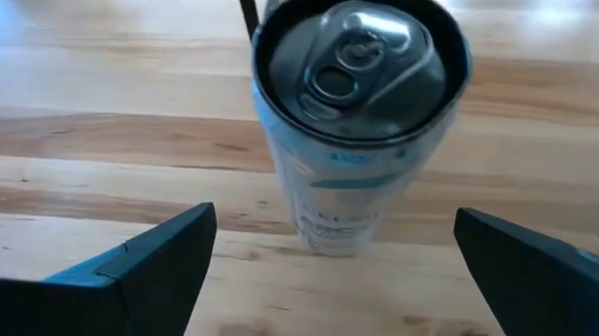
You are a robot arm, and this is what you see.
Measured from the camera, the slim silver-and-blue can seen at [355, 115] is 7.7 cm away.
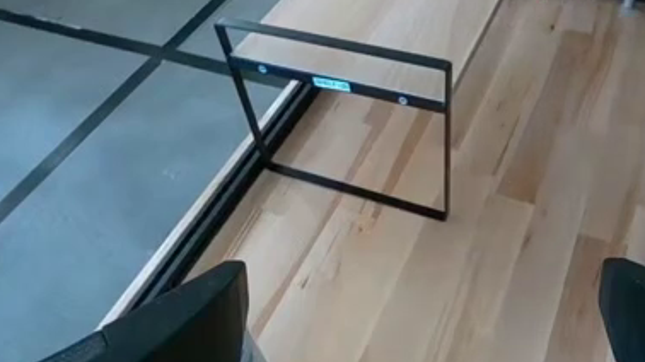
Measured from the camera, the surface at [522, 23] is 69.0 cm away.
